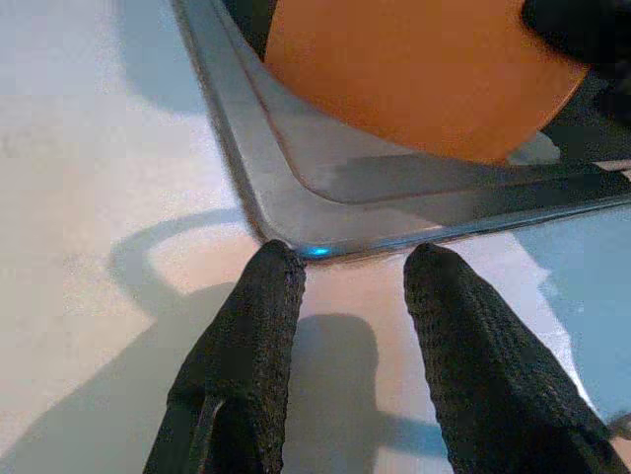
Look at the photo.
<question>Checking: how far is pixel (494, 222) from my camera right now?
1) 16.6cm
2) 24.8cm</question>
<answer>1</answer>
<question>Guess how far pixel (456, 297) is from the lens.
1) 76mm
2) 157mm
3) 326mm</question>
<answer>1</answer>
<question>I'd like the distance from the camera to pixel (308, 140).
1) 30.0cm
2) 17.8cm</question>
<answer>2</answer>
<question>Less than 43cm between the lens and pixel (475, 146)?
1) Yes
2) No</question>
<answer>1</answer>
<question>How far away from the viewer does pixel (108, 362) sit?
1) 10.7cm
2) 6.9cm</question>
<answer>1</answer>
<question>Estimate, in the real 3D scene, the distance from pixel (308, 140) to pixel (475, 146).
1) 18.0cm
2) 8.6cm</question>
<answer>2</answer>
